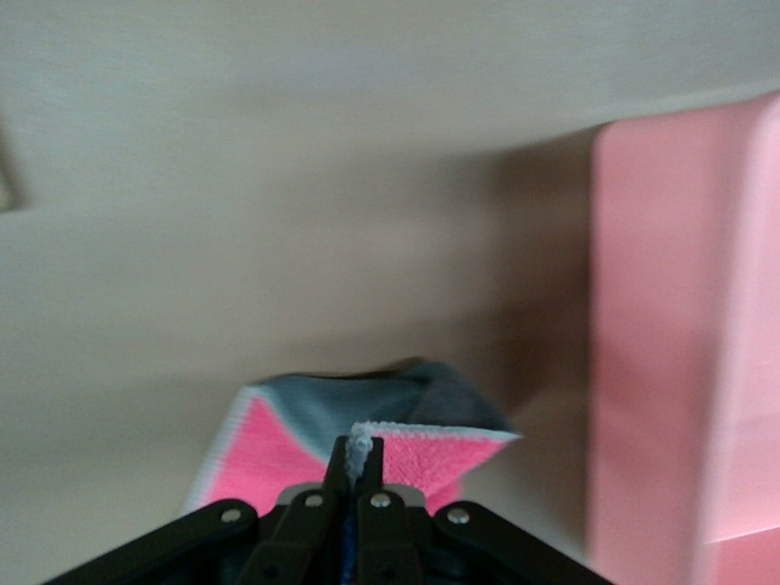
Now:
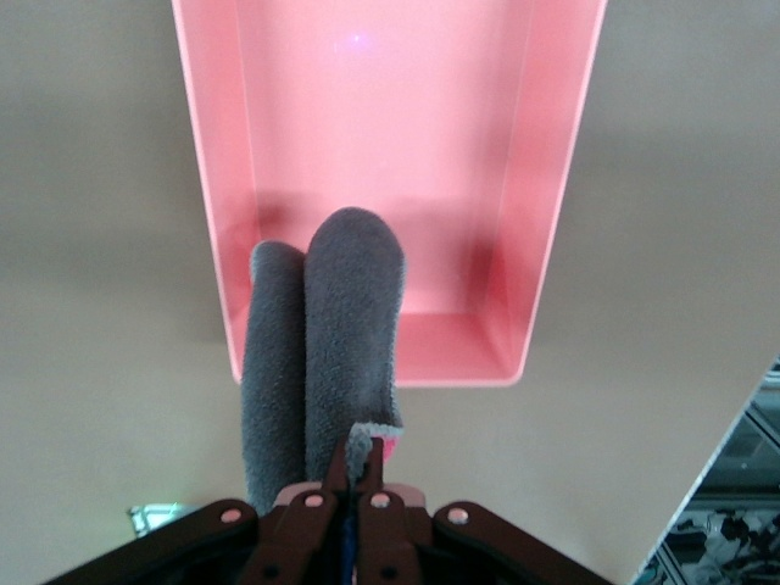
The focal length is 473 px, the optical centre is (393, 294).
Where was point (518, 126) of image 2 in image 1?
out of view
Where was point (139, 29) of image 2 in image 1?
[460, 261]
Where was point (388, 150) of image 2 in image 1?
[764, 338]
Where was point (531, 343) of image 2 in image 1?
out of view
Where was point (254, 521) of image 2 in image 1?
on the gripper
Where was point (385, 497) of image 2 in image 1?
on the gripper
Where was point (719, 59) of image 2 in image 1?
out of view
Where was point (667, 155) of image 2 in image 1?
out of view
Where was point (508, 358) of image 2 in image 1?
out of view
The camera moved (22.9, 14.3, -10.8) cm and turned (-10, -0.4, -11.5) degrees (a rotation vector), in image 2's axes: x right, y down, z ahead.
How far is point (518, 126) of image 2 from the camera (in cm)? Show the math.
Same point in image 1: out of view, so can't triangulate
Depth ≈ 38.6 cm
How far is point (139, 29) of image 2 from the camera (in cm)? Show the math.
Same point in image 1: (460, 261)
Lens distortion: small
With the camera's turn undone = (460, 261) rotated by (10, 0.4, 11.5) degrees = (479, 192)
Shift in x = 479 − 139 = 340 px
Pixels from centre = 479 − 393 = 86 px
Depth = (focal length × move right − pixels from centre × move ahead) ÷ shift = (473 × 22.9 − 86 × (-10.8)) ÷ 340 = (10831.7 − (-928.8)) ÷ 340 = 11760.5 ÷ 340 = 34.6 cm
